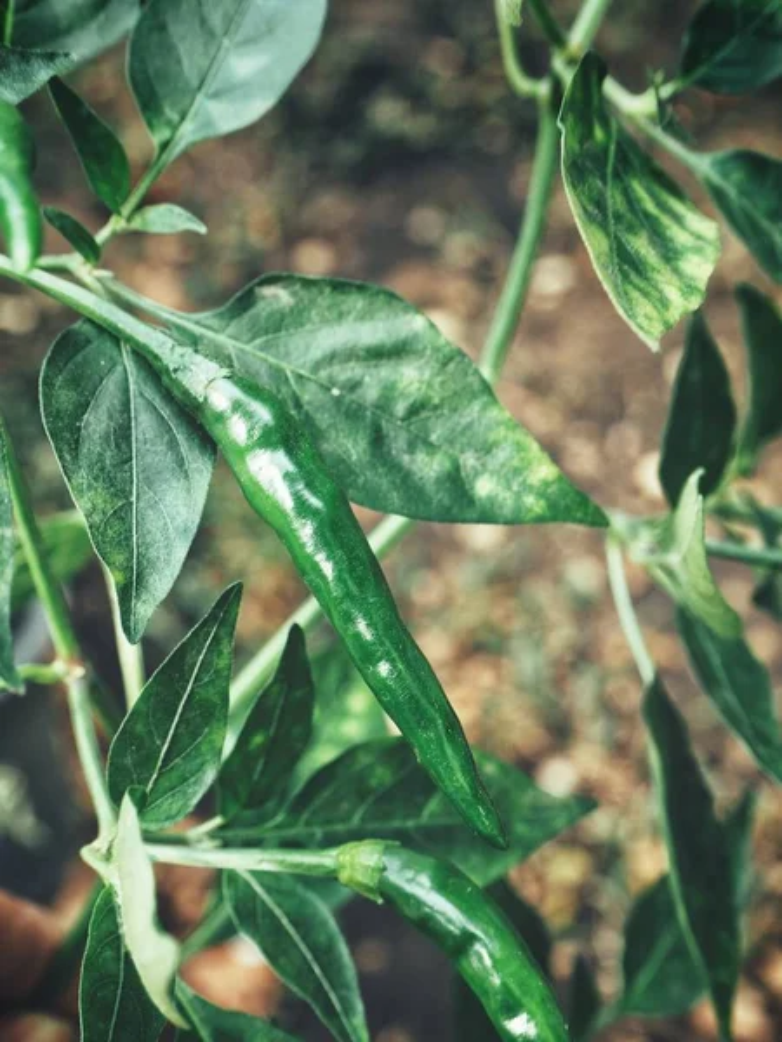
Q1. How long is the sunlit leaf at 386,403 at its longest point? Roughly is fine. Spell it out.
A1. seven centimetres

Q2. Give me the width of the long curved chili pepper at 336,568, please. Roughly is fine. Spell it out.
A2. one centimetre

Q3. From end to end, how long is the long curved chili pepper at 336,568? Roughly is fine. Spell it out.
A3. eight centimetres

